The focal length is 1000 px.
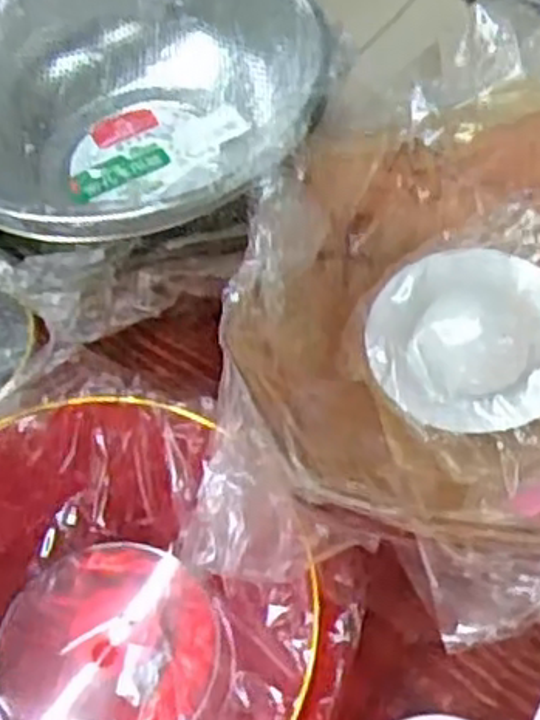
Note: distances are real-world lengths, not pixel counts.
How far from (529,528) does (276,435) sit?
0.408 feet

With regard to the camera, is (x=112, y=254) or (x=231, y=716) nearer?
(x=231, y=716)

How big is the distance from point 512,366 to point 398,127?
154 millimetres

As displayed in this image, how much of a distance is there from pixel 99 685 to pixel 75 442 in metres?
0.13

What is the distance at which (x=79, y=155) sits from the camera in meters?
0.67

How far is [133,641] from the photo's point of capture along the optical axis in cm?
55.3

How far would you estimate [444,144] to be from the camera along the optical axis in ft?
1.88

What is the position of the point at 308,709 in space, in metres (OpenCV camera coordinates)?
(0.018, 0.159, 0.461)

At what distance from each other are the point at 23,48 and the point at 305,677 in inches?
17.73

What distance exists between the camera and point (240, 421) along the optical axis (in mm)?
477

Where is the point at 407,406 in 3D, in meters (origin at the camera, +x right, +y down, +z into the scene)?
(0.075, 0.025, 0.537)

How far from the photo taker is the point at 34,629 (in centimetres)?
57.0

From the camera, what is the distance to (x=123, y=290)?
1.815ft

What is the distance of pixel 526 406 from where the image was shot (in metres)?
0.52

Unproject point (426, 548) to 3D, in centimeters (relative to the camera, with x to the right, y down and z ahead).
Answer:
(6.8, 8.1, 42.9)

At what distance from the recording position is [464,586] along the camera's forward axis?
42.6cm

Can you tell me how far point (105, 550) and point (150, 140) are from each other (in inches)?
10.86

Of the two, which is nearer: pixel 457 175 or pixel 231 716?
pixel 231 716

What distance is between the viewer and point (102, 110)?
2.282 feet

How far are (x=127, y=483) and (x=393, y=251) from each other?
21.4cm
